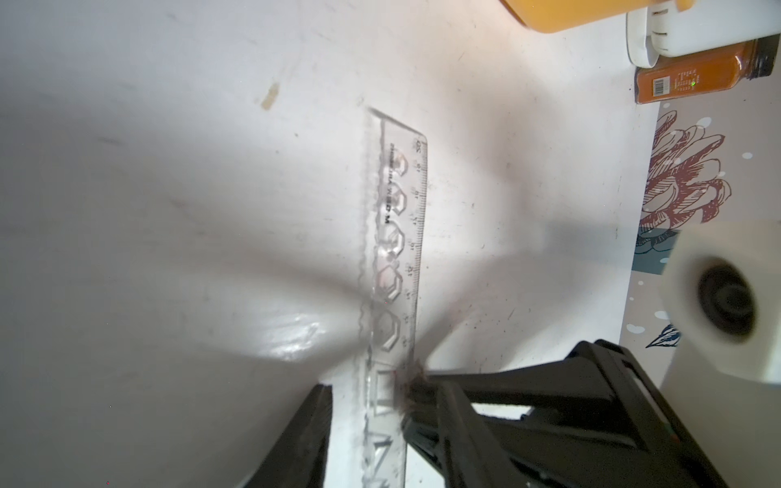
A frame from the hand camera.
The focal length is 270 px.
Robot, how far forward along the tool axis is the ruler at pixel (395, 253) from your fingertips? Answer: Approx. 3.4 centimetres.
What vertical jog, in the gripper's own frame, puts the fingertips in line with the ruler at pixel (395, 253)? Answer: 3.3 centimetres up.
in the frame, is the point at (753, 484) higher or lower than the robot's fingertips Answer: Lower.
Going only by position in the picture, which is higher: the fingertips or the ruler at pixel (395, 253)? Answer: The ruler at pixel (395, 253).
